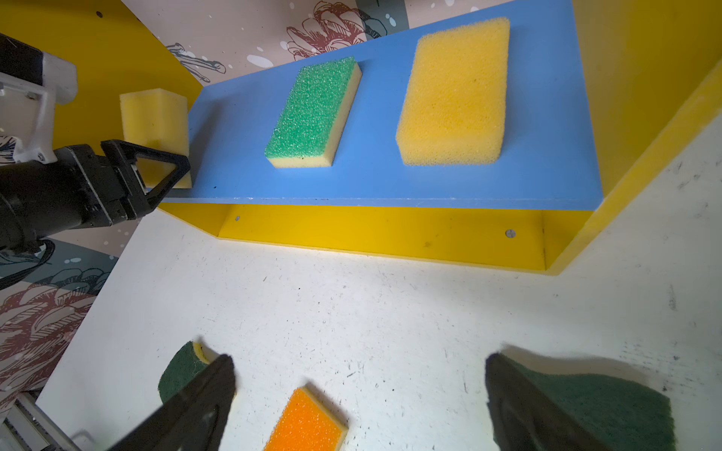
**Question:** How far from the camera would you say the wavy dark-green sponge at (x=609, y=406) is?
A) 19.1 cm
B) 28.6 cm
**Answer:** A) 19.1 cm

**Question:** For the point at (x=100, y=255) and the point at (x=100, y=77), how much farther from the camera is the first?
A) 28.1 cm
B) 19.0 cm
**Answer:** A) 28.1 cm

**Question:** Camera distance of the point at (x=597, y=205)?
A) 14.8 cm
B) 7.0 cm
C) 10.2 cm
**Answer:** A) 14.8 cm

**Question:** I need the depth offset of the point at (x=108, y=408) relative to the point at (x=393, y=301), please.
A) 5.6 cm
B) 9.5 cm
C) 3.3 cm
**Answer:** B) 9.5 cm

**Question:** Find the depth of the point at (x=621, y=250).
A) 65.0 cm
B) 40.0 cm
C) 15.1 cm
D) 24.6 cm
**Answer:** D) 24.6 cm

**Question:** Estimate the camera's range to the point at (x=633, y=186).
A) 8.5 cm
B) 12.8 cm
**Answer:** B) 12.8 cm

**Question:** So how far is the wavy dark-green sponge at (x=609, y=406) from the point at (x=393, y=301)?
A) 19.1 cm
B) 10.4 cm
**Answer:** A) 19.1 cm

